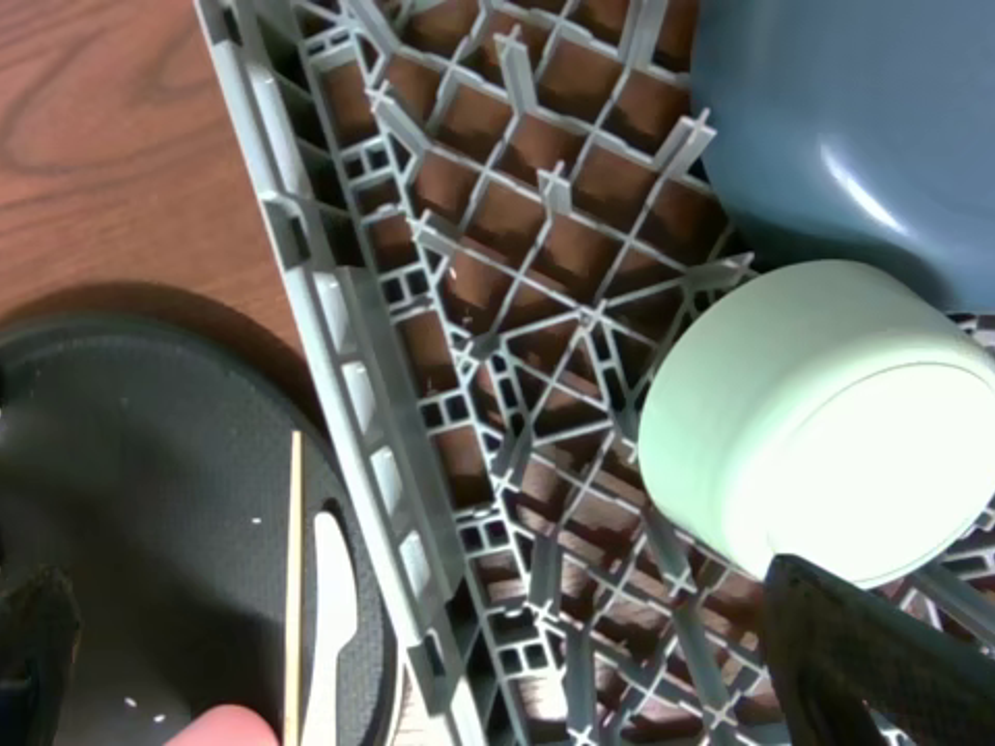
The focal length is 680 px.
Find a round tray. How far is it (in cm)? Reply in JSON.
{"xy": [125, 473], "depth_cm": 40.3}
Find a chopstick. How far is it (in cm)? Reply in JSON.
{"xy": [295, 448], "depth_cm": 37.2}
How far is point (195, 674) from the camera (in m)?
0.40
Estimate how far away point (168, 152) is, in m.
0.38
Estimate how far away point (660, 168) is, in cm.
31.0
